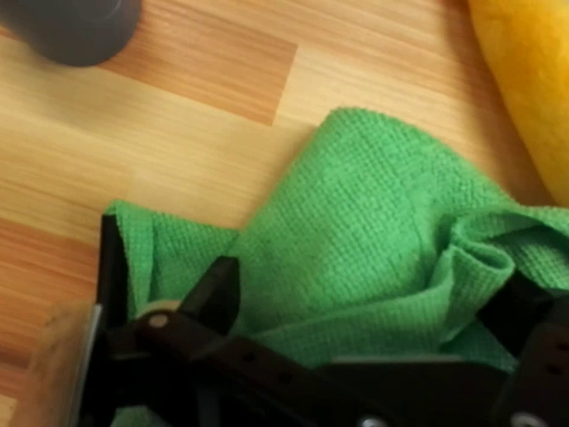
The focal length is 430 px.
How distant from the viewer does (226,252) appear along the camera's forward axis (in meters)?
0.160

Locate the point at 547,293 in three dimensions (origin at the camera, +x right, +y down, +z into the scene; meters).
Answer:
(0.076, 0.023, 0.127)

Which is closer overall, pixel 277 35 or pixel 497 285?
pixel 497 285

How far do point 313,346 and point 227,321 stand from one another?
2.7cm

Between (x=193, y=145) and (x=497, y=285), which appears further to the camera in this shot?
(x=193, y=145)

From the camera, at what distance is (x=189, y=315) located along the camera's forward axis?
0.111m

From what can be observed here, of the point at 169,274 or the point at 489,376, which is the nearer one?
the point at 489,376

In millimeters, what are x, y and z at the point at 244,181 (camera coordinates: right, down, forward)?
(-16, -13, 177)

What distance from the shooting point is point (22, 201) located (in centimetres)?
17.2

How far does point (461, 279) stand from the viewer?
0.138 m

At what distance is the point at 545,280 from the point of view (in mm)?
136

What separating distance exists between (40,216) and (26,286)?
0.029m

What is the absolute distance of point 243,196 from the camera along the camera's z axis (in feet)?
0.580

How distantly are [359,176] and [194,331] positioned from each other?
0.250 feet

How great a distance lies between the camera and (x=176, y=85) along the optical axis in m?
0.175

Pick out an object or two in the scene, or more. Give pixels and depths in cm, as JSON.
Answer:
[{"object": "towel", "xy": [351, 201], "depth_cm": 14.4}]

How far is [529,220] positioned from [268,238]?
3.32 inches

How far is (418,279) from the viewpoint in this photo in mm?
143
